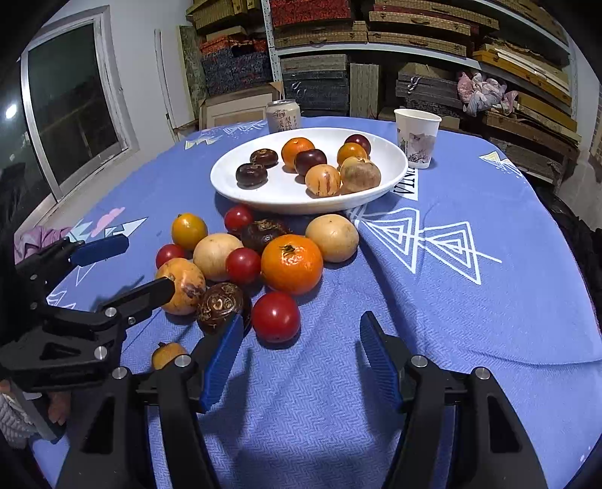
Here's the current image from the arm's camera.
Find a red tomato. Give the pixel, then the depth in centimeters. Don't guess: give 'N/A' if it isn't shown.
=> (275,316), 13 cm
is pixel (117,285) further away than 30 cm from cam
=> no
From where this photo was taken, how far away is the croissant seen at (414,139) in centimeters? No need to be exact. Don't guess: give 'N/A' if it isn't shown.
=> N/A
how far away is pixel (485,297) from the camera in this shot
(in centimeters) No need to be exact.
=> 14
